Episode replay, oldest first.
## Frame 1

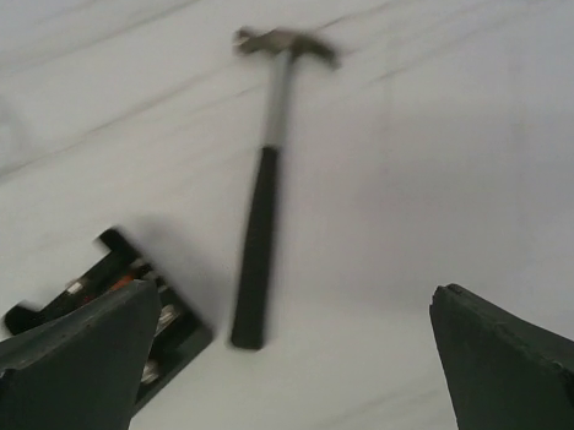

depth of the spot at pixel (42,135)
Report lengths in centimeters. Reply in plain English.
Its depth is about 37.8 centimeters.
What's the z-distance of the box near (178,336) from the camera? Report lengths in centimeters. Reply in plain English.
Roughly 27.2 centimeters from the viewpoint.
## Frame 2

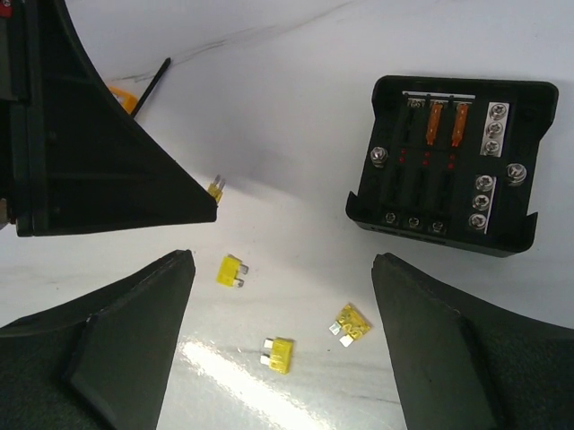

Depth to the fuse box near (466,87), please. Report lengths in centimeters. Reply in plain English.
The camera is 18.4 centimeters from the fuse box near (466,87).
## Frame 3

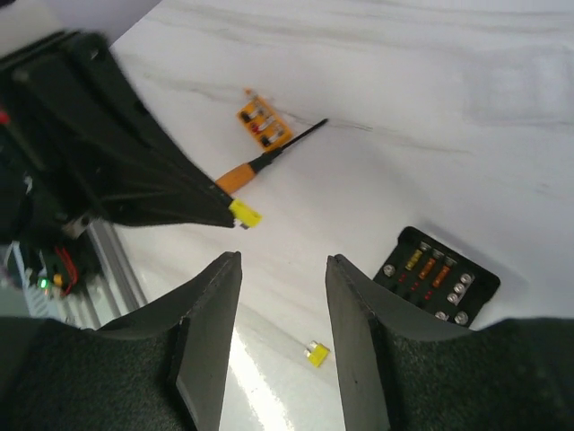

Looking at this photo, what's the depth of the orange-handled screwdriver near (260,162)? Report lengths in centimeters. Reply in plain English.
41.3 centimeters from the camera.
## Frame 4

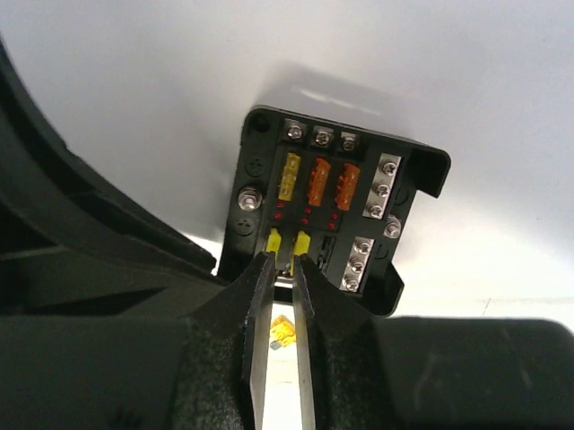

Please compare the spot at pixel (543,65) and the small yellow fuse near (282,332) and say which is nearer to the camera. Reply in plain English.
Closer: the spot at pixel (543,65)
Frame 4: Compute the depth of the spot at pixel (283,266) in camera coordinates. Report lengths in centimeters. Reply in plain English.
Roughly 16.0 centimeters.
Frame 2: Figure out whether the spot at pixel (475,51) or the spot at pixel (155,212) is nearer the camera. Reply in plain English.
The spot at pixel (155,212), by the look of it.
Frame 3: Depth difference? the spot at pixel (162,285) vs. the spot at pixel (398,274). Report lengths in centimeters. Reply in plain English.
The gap is 10.5 centimeters.
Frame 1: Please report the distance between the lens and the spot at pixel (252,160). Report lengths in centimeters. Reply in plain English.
Roughly 34.2 centimeters from the viewpoint.
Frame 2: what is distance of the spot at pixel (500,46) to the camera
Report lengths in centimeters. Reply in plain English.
It's roughly 21.1 centimeters from the lens.
